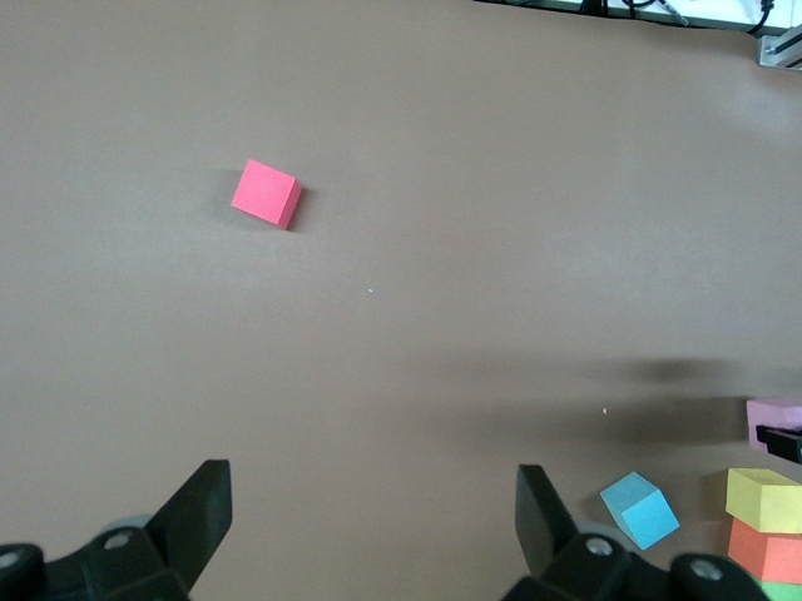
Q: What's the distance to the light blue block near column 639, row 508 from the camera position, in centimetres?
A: 61.4
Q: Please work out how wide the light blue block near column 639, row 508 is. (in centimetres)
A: 6.9
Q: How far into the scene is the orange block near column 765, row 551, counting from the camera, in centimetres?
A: 63.6
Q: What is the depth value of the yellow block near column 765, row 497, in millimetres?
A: 629
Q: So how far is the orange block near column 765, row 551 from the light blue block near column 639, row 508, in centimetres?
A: 18.8
